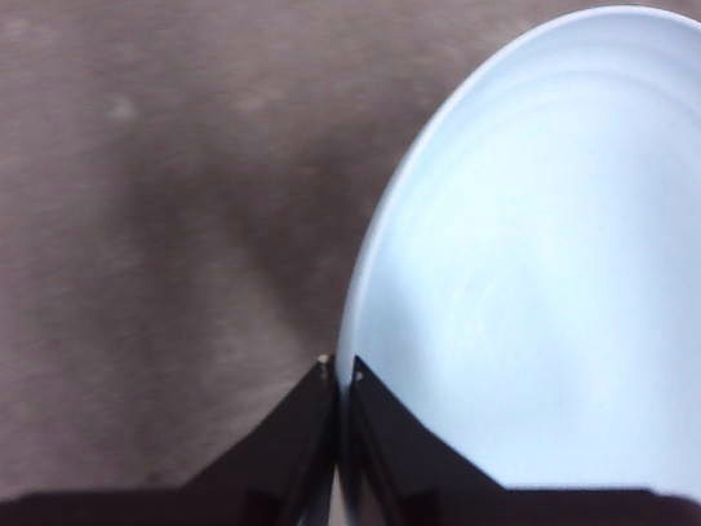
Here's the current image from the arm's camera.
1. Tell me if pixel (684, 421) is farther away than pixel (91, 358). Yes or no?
No
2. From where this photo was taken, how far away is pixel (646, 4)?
40.7 cm
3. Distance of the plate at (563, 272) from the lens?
18.2 cm
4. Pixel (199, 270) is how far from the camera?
31.6 cm
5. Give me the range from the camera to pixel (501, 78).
16.0 cm
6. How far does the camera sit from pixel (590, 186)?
18.5 cm
